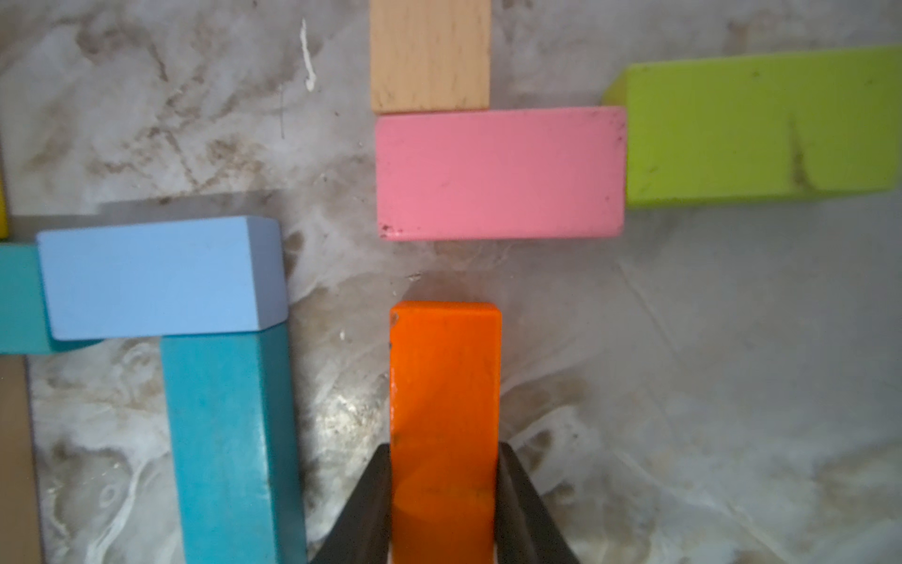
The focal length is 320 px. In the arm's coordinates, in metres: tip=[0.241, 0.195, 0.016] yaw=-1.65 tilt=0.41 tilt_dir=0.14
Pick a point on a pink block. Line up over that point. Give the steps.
Pink block: pixel (500, 173)
Spot straight below the gripper: (446, 461)
Error right in the image ≈ 0.013 m
Error up in the image ≈ 0.076 m
Image right, in the arm's axes = (cos(yaw), sin(yaw)) = (cos(-1.65), sin(-1.65)) = (-0.079, -0.997)
Image up, in the arm's axes = (-sin(yaw), cos(yaw)) = (0.997, -0.079)
Move = error right · image right + error up · image up = 0.013 · (-0.079, -0.997) + 0.076 · (0.997, -0.079) = (0.075, -0.019) m
Goal = tip + move = (0.241, 0.195) + (0.075, -0.019) = (0.316, 0.176) m
Distance to move = √(0.075² + (-0.019)²) = 0.077 m
Lined up before the move (within 0.02 m)? 0.077 ≥ 0.02, so no
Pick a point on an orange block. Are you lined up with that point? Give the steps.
Orange block: pixel (445, 390)
Spot straight below the gripper: (446, 461)
Error right in the image ≈ 0.000 m
Error up in the image ≈ 0.025 m
Image right, in the arm's axes = (cos(yaw), sin(yaw)) = (cos(-1.65), sin(-1.65)) = (-0.079, -0.997)
Image up, in the arm's axes = (-sin(yaw), cos(yaw)) = (0.997, -0.079)
Move = error right · image right + error up · image up = 0.000 · (-0.079, -0.997) + 0.025 · (0.997, -0.079) = (0.025, -0.002) m
Goal = tip + move = (0.241, 0.195) + (0.025, -0.002) = (0.266, 0.193) m
Distance to move = √(0.025² + (-0.002)²) = 0.025 m
Lined up (within 0.02 m)? 0.025 ≥ 0.02, so no
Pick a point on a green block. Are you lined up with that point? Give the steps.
Green block: pixel (761, 127)
Spot straight below the gripper: (446, 461)
Error right in the image ≈ 0.072 m
Error up in the image ≈ 0.086 m
Image right, in the arm's axes = (cos(yaw), sin(yaw)) = (cos(-1.65), sin(-1.65)) = (-0.079, -0.997)
Image up, in the arm's axes = (-sin(yaw), cos(yaw)) = (0.997, -0.079)
Move = error right · image right + error up · image up = 0.072 · (-0.079, -0.997) + 0.086 · (0.997, -0.079) = (0.080, -0.079) m
Goal = tip + move = (0.241, 0.195) + (0.080, -0.079) = (0.321, 0.116) m
Distance to move = √(0.080² + (-0.079)²) = 0.112 m
Lined up (within 0.02 m)? 0.112 ≥ 0.02, so no
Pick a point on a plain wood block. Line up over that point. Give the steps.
Plain wood block: pixel (429, 53)
Spot straight below the gripper: (446, 461)
Error right in the image ≈ -0.005 m
Error up in the image ≈ 0.102 m
Image right, in the arm's axes = (cos(yaw), sin(yaw)) = (cos(-1.65), sin(-1.65)) = (-0.079, -0.997)
Image up, in the arm's axes = (-sin(yaw), cos(yaw)) = (0.997, -0.079)
Move = error right · image right + error up · image up = -0.005 · (-0.079, -0.997) + 0.102 · (0.997, -0.079) = (0.102, -0.003) m
Goal = tip + move = (0.241, 0.195) + (0.102, -0.003) = (0.343, 0.192) m
Distance to move = √(0.102² + (-0.003)²) = 0.102 m
Lined up before the move (within 0.02 m)? 0.102 ≥ 0.02, so no
